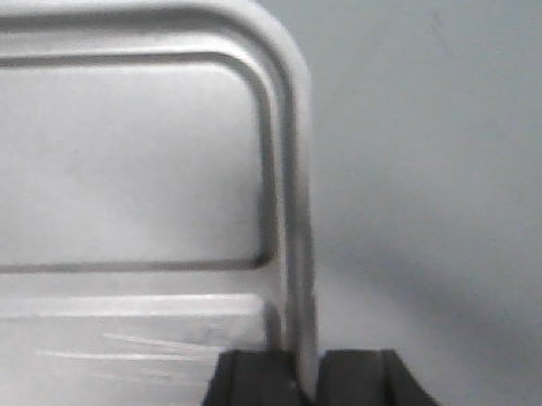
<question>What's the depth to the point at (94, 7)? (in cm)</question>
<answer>10.8 cm</answer>
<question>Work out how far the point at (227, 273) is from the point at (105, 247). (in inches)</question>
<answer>1.0 in</answer>
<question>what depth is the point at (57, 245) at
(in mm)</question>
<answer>142 mm</answer>
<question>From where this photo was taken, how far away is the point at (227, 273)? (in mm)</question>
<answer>147 mm</answer>
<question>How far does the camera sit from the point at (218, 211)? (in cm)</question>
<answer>14.0 cm</answer>
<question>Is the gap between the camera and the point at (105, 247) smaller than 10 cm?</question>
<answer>nope</answer>
